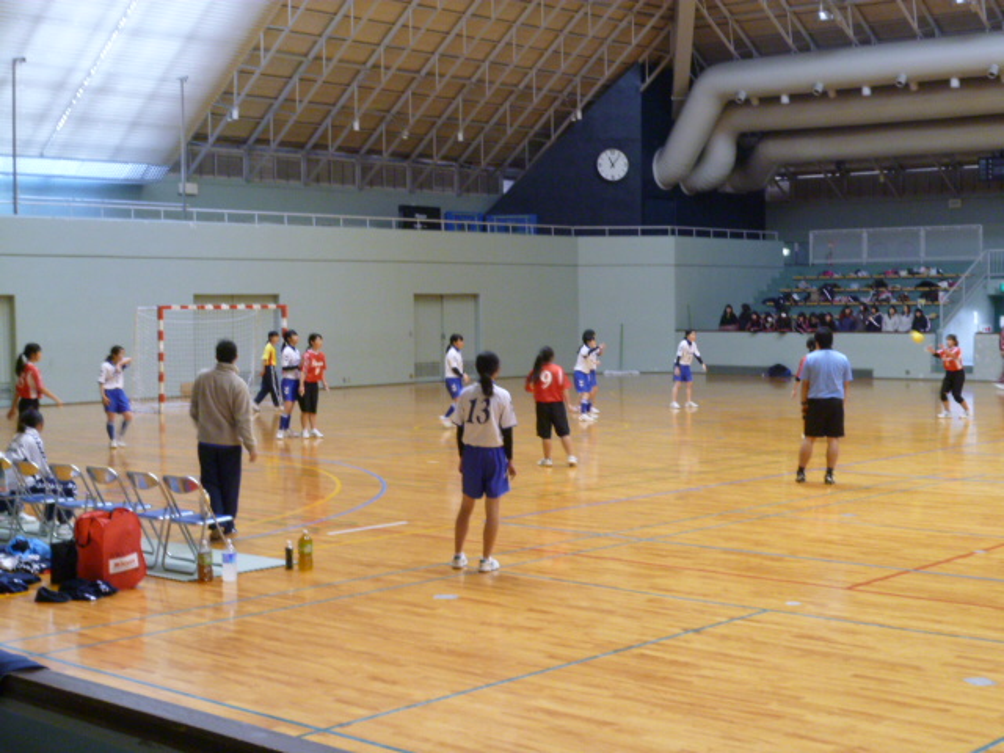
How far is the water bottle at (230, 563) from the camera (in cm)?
1244.0
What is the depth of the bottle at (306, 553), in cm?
1278.6
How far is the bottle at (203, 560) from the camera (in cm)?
1230.0
